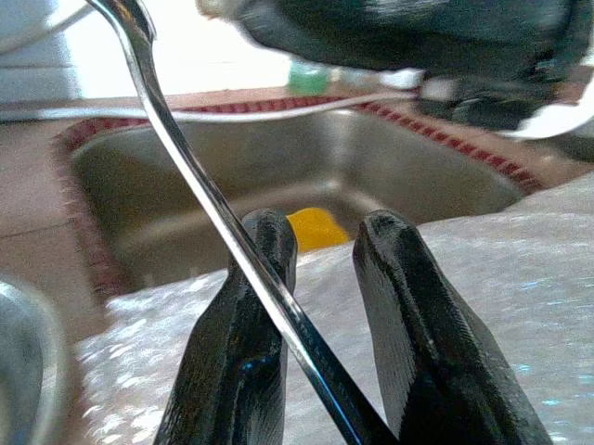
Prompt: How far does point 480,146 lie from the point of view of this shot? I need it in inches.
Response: About 17.3 in

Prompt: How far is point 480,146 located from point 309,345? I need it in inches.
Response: About 17.6 in

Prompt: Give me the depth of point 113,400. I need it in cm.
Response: About 12.3 cm

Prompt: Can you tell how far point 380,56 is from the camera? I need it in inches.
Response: About 3.6 in

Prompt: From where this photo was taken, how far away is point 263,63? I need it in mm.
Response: About 558 mm

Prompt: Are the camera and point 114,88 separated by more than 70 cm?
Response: No

